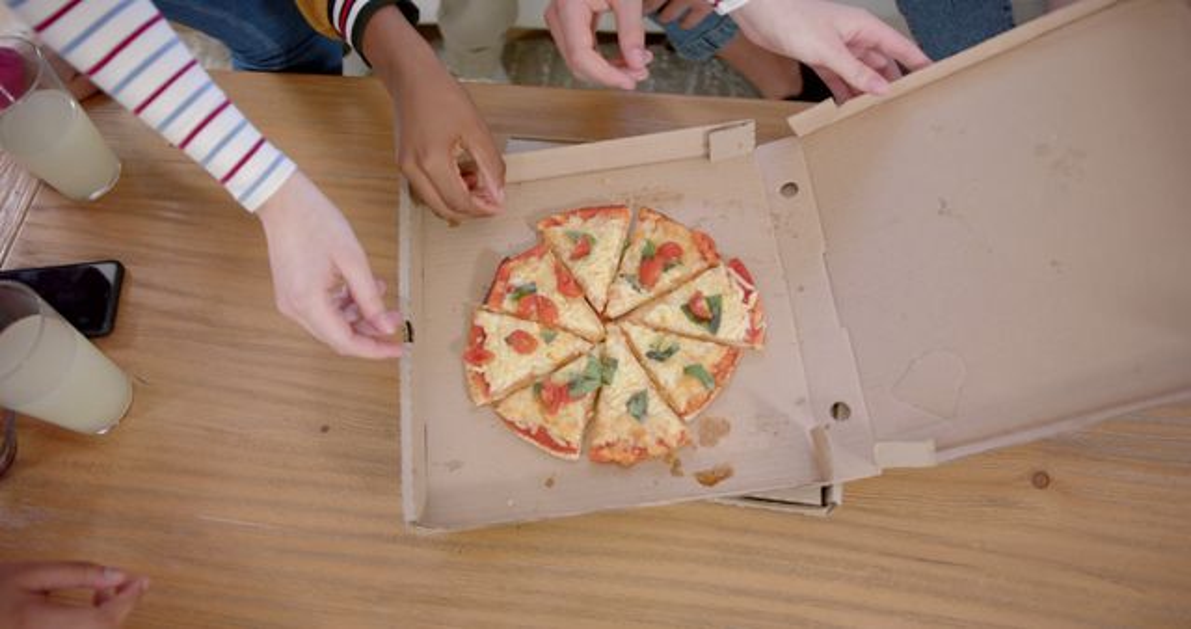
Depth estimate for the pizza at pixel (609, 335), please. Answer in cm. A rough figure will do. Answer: 91
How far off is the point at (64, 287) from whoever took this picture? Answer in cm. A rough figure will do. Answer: 88
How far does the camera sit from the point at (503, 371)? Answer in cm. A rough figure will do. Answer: 86
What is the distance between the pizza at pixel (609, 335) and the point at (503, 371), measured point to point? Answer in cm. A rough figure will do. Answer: 10
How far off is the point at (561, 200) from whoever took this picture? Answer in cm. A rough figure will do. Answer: 91
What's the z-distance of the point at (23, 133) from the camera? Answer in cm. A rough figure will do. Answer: 86
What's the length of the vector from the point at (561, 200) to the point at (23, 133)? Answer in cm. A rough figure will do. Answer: 43
